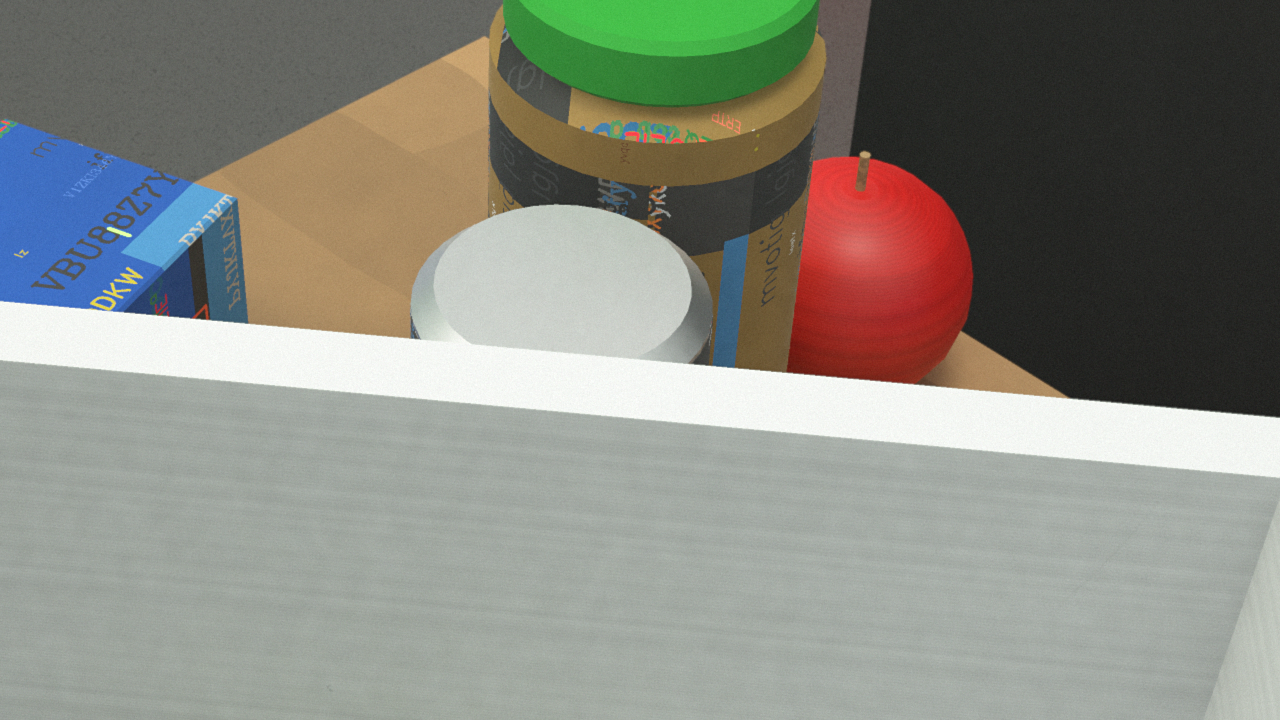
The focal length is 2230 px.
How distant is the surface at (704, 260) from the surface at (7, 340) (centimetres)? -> Somewhere around 16.6 centimeters.
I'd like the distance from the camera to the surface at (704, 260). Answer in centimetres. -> Roughly 44.6 centimeters from the viewpoint.
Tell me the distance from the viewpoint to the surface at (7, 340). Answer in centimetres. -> About 31.7 centimeters from the camera.
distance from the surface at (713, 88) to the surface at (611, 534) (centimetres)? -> That's roughly 12.3 centimeters.
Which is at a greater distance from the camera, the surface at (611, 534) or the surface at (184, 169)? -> The farther one is the surface at (184, 169).
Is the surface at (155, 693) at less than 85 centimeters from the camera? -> yes
